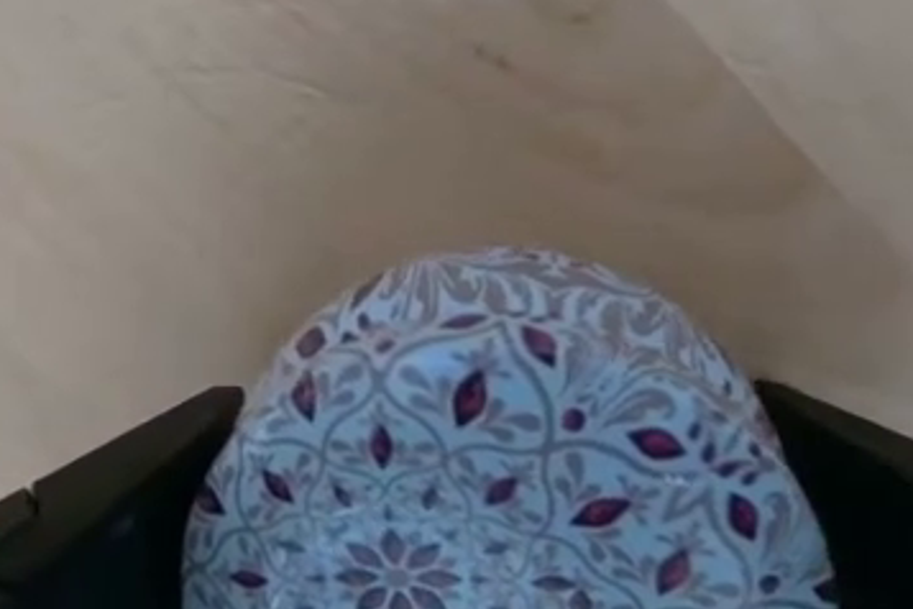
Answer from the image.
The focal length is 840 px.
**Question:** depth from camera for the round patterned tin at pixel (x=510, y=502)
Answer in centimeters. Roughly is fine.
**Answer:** 7

